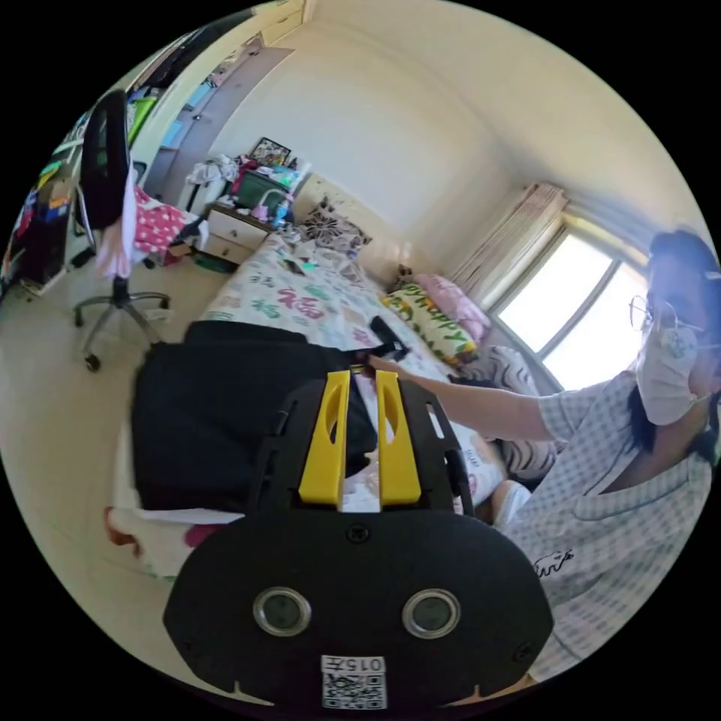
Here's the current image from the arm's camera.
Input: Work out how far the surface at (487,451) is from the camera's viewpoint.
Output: 97.1 cm
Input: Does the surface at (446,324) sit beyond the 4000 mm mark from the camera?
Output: no
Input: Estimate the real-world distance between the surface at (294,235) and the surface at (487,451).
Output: 196.9 cm
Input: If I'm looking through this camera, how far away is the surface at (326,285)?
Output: 122.1 cm
